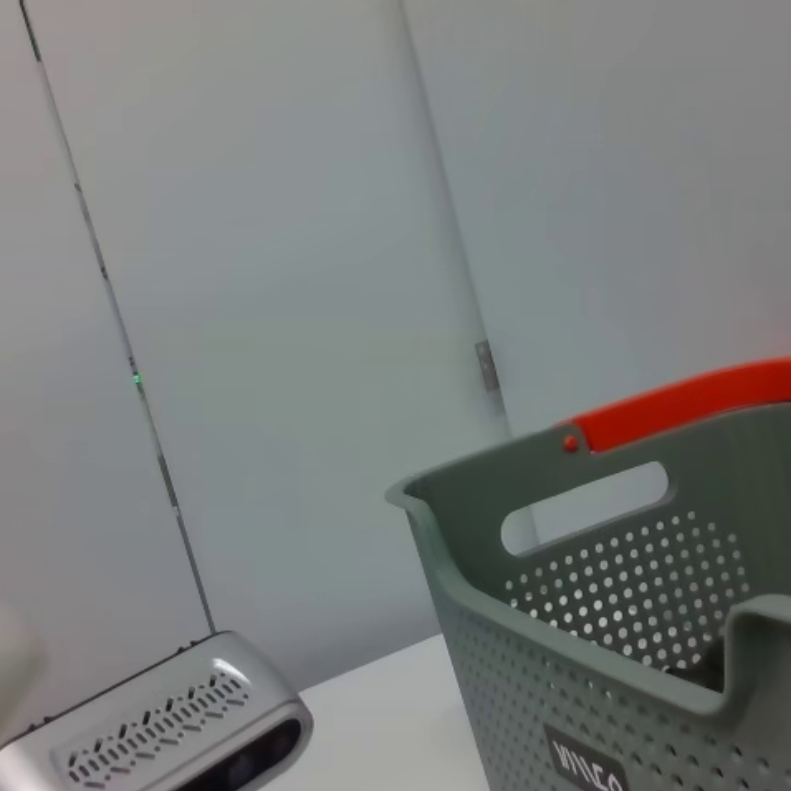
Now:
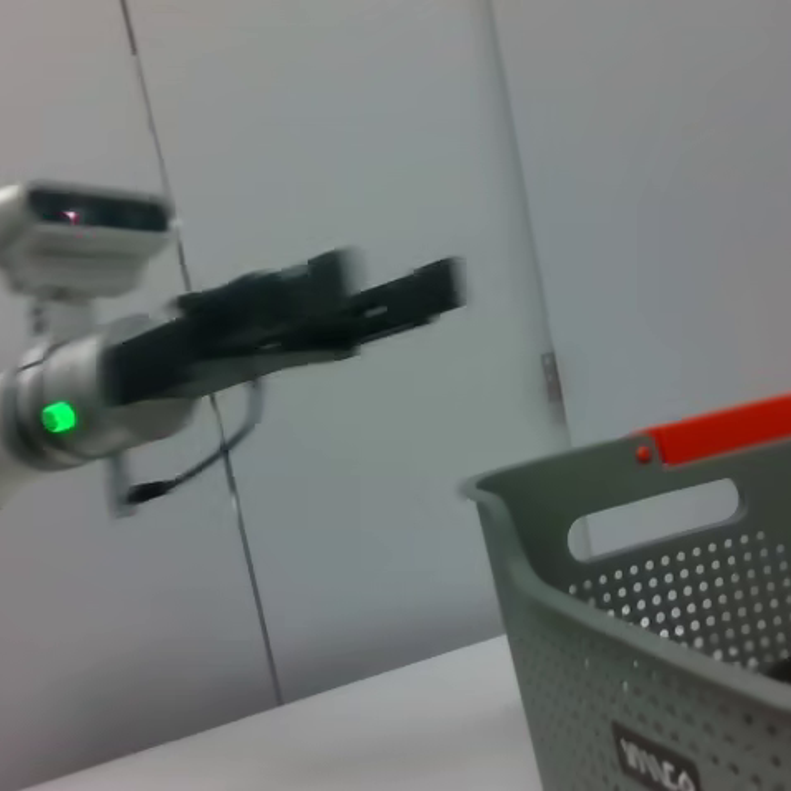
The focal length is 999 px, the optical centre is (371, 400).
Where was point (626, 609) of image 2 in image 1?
[563, 600]
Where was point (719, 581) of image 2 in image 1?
[653, 564]
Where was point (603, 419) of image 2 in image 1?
[539, 404]
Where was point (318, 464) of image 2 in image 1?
[258, 469]
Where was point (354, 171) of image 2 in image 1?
[274, 170]
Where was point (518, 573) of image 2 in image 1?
[446, 578]
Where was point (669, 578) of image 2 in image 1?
[604, 565]
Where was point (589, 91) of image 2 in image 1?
[502, 78]
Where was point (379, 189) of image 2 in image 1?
[300, 187]
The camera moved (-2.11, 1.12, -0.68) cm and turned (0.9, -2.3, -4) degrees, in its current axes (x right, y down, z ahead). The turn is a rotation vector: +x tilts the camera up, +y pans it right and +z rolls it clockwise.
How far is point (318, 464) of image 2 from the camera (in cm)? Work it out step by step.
In image 1: (258, 469)
Lens distortion: small
With the camera's turn undone = (258, 469) rotated by (-0.9, 2.3, 4) degrees = (293, 478)
Shift in x = 293 - 318 = -25 px
Pixels from centre = 293 - 371 = -78 px
Depth = (focal length * move right - pixels from centre * move ahead) / shift = (999 * (-2.11) - (-78) * (-0.68)) / (-25) = (-2107.89 - 53.04) / (-25) = -2160.93 / (-25) = 86.4 cm
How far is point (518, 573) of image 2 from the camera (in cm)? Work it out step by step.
In image 1: (446, 578)
Lens distortion: small
With the camera's turn undone = (446, 578) rotated by (-0.9, 2.3, 4) degrees = (473, 601)
Shift in x = 473 - 518 = -45 px
Pixels from centre = 473 - 371 = 102 px
Depth = (focal length * move right - pixels from centre * move ahead) / shift = (999 * (-2.11) - 102 * (-0.68)) / (-45) = (-2107.89 - (-69.36)) / (-45) = -2038.53 / (-45) = 45.3 cm
